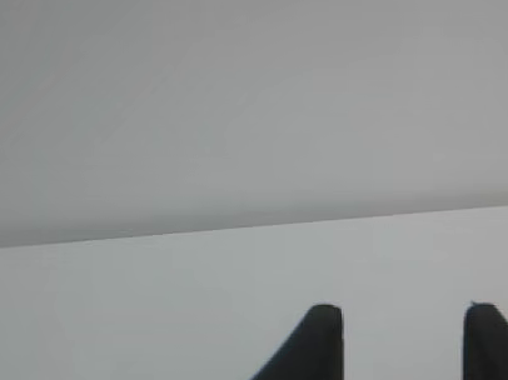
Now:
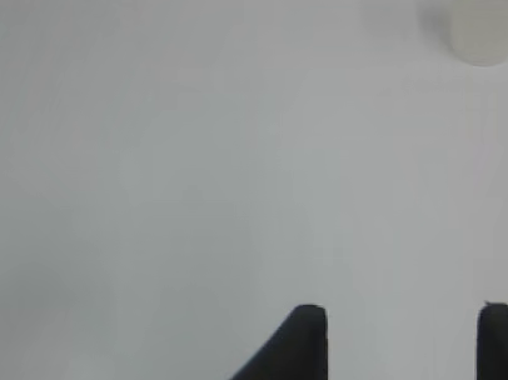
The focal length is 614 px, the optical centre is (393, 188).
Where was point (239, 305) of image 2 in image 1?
out of view
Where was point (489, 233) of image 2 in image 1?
out of view
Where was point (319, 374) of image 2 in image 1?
on the gripper
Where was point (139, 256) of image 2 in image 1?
out of view
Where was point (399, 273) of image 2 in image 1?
out of view
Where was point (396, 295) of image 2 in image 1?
out of view
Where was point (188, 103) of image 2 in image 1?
out of view
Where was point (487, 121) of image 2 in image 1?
out of view
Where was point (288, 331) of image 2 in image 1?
on the gripper
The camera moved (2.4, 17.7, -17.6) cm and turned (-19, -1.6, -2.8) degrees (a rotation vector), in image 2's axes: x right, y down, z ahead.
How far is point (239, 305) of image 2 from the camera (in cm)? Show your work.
Same point in image 1: out of view, so can't triangulate
Estimated depth ≈ 36.8 cm
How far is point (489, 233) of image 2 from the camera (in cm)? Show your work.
Same point in image 1: out of view, so can't triangulate
Estimated depth ≈ 41.0 cm
